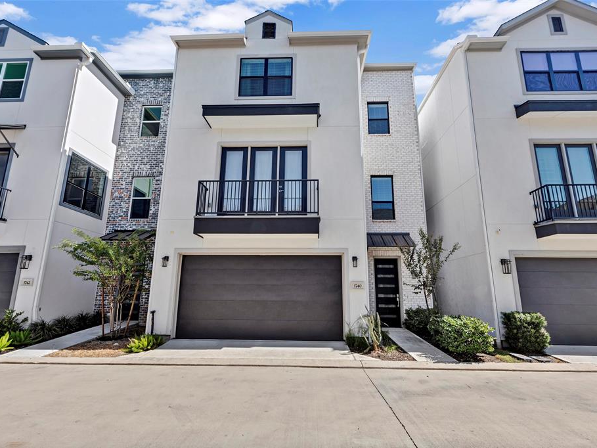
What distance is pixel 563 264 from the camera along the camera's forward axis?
8.27m

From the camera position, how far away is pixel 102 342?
25.7 feet

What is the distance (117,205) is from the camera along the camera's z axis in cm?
1127

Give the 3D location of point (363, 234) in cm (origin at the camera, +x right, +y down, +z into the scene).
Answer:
(186, 29, 844)

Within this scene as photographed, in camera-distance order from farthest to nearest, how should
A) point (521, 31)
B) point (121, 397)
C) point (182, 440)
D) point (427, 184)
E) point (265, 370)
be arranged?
point (427, 184) > point (521, 31) > point (265, 370) > point (121, 397) > point (182, 440)

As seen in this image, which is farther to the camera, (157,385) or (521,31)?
(521,31)

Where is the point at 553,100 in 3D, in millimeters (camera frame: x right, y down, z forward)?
(7884, -3831, 9136)

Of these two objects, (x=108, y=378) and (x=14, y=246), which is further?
(x=14, y=246)

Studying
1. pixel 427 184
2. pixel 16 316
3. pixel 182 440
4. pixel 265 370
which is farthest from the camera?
pixel 427 184

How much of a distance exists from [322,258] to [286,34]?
7.68 m

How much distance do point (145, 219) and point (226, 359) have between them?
22.9 feet

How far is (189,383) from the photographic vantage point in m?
5.25

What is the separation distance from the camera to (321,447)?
3359 millimetres

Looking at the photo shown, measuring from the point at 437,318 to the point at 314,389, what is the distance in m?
4.68

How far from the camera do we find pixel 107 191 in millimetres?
11189

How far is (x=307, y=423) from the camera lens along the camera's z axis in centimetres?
389

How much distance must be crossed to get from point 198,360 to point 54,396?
2.50 metres

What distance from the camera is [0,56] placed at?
403 inches

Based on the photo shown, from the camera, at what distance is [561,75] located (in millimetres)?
9389

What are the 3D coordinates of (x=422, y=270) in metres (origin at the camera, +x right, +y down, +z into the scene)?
(4.12, 1.54, 9.78)

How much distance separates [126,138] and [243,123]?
5.92m

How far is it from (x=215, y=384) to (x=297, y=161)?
20.8ft

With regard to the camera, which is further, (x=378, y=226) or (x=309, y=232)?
(x=378, y=226)
